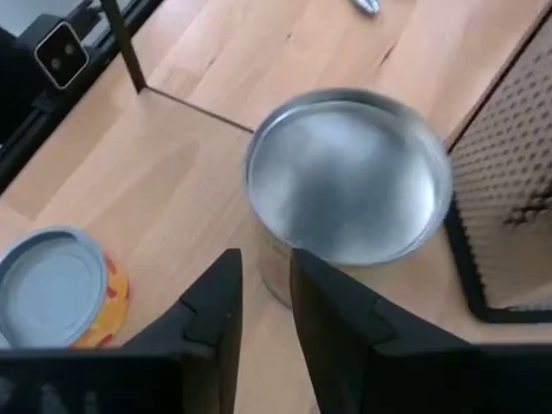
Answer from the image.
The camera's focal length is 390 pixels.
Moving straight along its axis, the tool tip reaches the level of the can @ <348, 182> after 0.025 m.
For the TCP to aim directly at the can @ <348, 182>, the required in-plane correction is 0.026 m to the right and 0.018 m up.
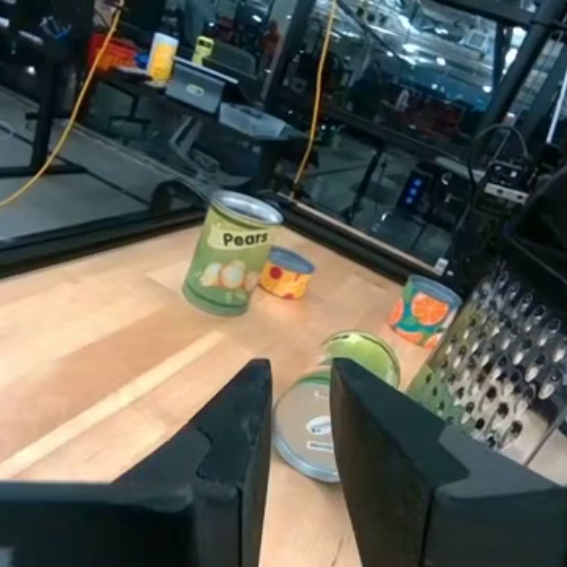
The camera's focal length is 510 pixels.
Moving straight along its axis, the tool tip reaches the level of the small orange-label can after 0.419 m.
